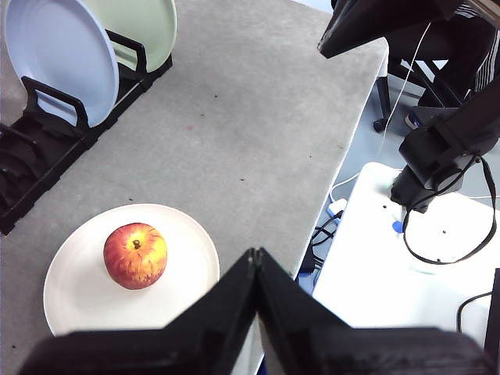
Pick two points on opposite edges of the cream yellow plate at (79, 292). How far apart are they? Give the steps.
True size ~ 20.2 cm
Edge pixels: (47, 273), (218, 261)
Size in pixels = sqrt((218 - 47)**2 + (273 - 261)**2) = 171 px
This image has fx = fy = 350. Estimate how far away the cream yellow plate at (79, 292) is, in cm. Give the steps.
Depth = focal length * true size / size in pixels = 350 * 20.2 / 171 = 41.3 cm
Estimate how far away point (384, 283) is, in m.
0.483
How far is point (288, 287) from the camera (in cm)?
9.8
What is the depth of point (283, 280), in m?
0.102
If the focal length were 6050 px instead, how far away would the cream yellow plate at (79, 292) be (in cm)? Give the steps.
Depth = focal length * true size / size in pixels = 6050 * 20.2 / 171 = 714.7 cm
